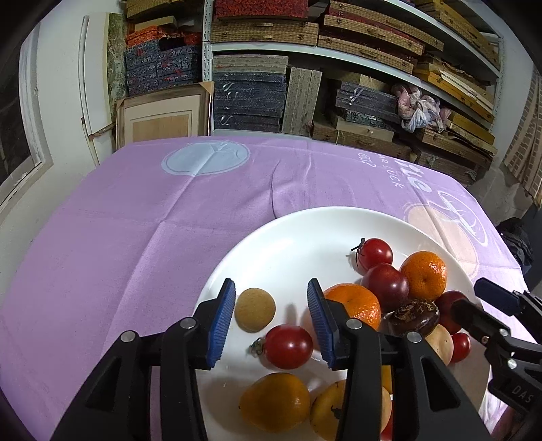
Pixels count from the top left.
What's the camera depth reading for point (331, 112)?
A: 198.4 cm B: 102.3 cm
B
If you measured from the camera, how much farther would point (166, 112) be than point (395, 232)?
A: 31.8 cm B: 69.7 cm
B
Does the gap between the lens and point (153, 239) exceed 9.1 cm?
A: Yes B: No
A
I want to know how far point (328, 142) is from the camera.
A: 23.2 cm B: 10.9 cm C: 49.3 cm D: 104.6 cm
D
Need the farther of point (164, 153) and point (204, 131) from the camera.
A: point (204, 131) B: point (164, 153)
A
Any idea how far point (166, 112) is from point (328, 142)?
A: 171.5 cm B: 90.7 cm C: 47.9 cm D: 324.5 cm
B
How far do you reckon point (204, 131) is from point (331, 112)?
A: 71.6 cm B: 126.8 cm C: 397.1 cm D: 224.4 cm
A
